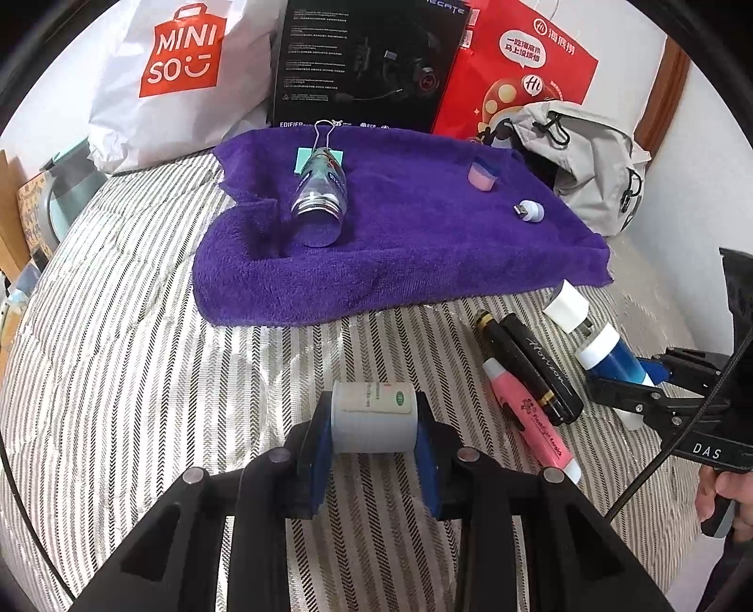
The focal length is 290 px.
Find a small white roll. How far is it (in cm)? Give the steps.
Pixel: (375, 417)
Edges: (331, 417), (417, 417)
Size in the image = 417 − 331 = 86 px
Actual size ≈ 3.0 cm
Distance from the camera = focal length × actual size ÷ size in the image = 290 × 3.0 ÷ 86 = 10.1 cm
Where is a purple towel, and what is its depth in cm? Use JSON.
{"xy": [422, 237], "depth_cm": 20.4}
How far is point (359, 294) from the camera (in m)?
0.143
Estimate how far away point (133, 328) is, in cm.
12.8
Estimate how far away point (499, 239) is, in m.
0.227
